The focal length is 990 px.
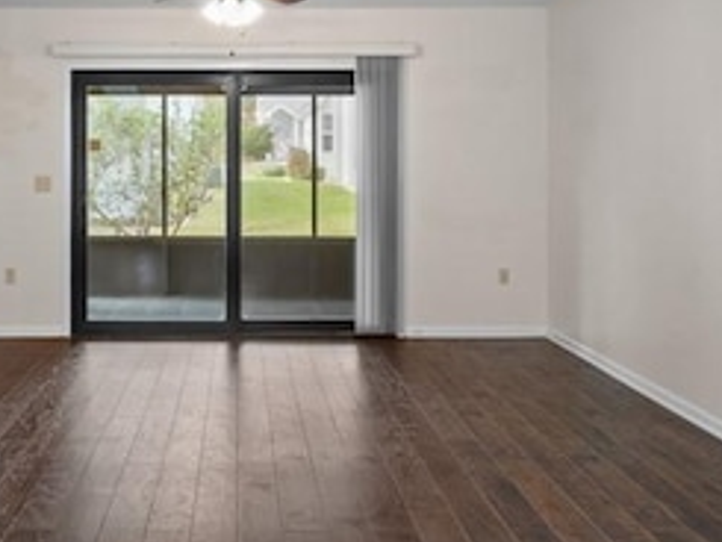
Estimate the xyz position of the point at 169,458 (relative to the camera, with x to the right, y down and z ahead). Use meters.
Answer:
(-0.82, 0.78, 4.18)

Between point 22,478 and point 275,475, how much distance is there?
0.99m

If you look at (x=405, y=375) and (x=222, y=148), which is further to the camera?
(x=222, y=148)

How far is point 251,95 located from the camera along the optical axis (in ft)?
23.5

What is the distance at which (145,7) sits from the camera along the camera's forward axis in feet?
22.2

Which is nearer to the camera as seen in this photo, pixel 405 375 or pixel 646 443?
pixel 646 443

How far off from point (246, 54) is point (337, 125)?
870mm

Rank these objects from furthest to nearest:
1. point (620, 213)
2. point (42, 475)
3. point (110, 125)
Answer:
point (110, 125) → point (620, 213) → point (42, 475)

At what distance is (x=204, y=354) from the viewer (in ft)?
21.4

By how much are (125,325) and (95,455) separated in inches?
121

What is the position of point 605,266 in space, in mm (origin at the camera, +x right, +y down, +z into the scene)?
(1453, -50, 6247)

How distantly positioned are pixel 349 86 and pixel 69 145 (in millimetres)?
2091

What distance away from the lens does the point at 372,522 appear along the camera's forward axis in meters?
3.51

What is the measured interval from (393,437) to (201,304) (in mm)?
3060

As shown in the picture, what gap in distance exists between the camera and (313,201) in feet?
24.1

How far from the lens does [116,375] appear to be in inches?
229

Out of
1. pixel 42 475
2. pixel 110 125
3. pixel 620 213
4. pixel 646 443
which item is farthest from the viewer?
pixel 110 125

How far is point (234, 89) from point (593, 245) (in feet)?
8.93

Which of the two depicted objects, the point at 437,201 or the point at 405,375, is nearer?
the point at 405,375

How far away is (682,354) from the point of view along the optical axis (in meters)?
5.17

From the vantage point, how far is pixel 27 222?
6862 mm

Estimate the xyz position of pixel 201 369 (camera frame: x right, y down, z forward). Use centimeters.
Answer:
(-99, 59, 605)

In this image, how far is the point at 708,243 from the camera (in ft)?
15.9
